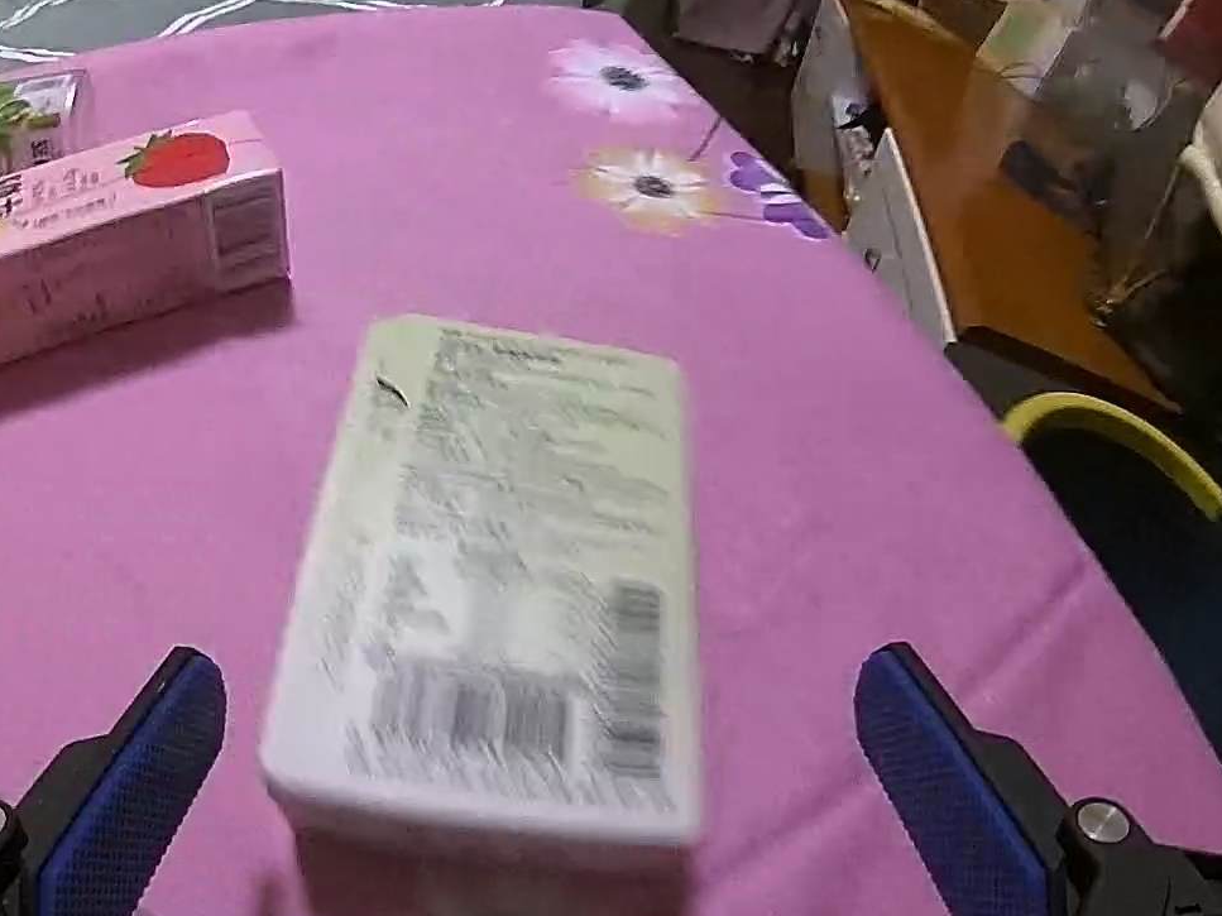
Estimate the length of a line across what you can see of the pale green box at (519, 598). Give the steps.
Real span ≈ 7.4 cm
Edges: (300, 562), (697, 628)
Apparent span = √((697 - 300)² + (628 - 562)²) = 402 px
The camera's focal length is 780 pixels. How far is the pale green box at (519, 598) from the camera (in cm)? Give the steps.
Distance from the camera = focal length × real span / apparent span = 780 × 7.4 / 402 = 14.4 cm
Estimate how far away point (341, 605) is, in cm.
13.2
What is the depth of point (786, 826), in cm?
14.5
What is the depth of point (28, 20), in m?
0.83
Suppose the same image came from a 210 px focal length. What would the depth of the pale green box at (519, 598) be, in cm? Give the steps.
Distance from the camera = focal length × real span / apparent span = 210 × 7.4 / 402 = 3.9 cm
